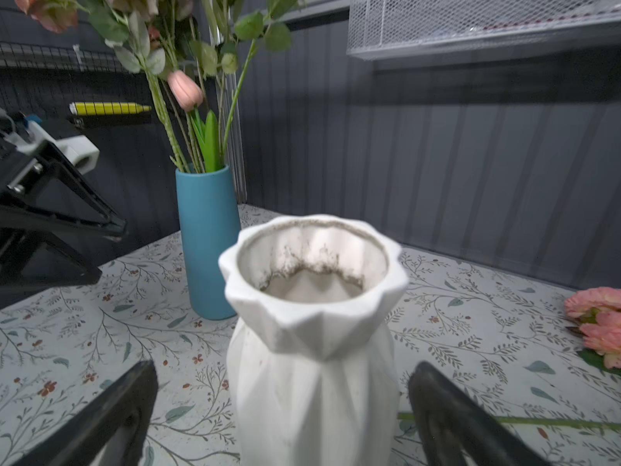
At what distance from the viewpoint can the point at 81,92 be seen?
0.461 m

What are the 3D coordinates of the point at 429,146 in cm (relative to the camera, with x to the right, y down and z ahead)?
(23.7, -16.5, 55.6)

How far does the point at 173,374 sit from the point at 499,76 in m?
0.656

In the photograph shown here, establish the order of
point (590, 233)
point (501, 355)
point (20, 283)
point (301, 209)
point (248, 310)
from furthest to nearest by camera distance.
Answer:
1. point (301, 209)
2. point (590, 233)
3. point (501, 355)
4. point (20, 283)
5. point (248, 310)

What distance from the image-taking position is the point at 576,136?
449 millimetres

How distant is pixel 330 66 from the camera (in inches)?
23.40

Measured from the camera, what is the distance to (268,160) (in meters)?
0.789

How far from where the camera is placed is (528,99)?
460 millimetres

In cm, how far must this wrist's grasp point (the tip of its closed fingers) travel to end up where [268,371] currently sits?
0.6

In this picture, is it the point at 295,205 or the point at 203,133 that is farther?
the point at 295,205

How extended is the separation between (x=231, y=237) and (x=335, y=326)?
304 millimetres

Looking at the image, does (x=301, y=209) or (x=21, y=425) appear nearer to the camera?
(x=21, y=425)

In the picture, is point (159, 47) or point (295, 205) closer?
point (159, 47)

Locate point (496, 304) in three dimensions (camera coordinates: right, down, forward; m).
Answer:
(0.292, 0.105, 0.451)

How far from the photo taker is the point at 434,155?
55.6 cm

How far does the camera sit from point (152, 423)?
267mm

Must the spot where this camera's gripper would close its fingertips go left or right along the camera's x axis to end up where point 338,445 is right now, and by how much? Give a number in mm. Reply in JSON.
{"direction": "right", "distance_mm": 21}

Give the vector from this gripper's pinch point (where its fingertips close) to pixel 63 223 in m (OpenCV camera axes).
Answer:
(-0.163, -0.055, 0.071)

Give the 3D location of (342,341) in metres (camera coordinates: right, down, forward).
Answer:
(0.009, 0.031, 0.082)

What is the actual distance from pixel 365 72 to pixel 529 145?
0.322 meters

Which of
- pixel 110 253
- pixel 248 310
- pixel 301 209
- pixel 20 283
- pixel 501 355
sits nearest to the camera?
pixel 248 310

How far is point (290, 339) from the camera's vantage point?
0.079 metres

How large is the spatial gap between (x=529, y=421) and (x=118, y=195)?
0.775m

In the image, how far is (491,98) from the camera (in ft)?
1.578

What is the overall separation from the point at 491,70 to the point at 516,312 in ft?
1.218

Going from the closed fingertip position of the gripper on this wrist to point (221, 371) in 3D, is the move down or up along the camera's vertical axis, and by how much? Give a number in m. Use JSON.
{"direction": "down", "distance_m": 0.116}

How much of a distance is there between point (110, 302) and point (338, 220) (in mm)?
483
